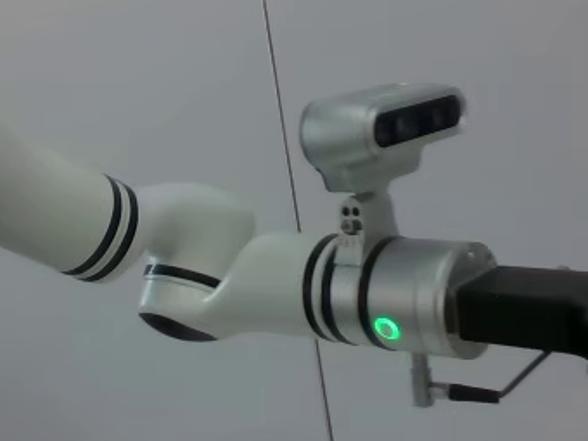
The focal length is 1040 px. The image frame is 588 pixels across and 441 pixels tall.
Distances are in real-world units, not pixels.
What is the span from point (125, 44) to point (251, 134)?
0.121m

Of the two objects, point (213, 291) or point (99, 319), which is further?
point (99, 319)

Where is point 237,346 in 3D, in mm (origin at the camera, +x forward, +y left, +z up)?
(842, 45, -102)

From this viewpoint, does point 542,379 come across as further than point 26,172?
Yes

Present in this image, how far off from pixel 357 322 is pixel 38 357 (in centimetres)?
39.0

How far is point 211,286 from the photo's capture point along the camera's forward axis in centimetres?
57.0

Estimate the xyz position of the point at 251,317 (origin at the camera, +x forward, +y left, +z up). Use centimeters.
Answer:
(55.6, 2.3, -5.2)

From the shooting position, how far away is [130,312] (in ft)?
2.724

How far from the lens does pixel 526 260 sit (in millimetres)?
866

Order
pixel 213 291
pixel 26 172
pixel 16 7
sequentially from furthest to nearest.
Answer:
pixel 16 7, pixel 213 291, pixel 26 172

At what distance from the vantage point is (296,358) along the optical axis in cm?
84.8

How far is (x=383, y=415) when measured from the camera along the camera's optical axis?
85.6 cm

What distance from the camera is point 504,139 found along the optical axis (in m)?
0.858

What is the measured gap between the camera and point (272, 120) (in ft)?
2.736

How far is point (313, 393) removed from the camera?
33.50 inches

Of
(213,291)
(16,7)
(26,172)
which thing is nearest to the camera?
(26,172)

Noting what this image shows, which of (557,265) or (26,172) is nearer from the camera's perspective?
(26,172)

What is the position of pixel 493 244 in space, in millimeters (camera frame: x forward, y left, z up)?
(862, -163, -20)

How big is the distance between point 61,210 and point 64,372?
34.1cm

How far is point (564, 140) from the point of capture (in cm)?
86.5

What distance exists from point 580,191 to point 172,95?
1.116ft

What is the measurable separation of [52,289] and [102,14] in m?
0.219

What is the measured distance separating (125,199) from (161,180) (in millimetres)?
280
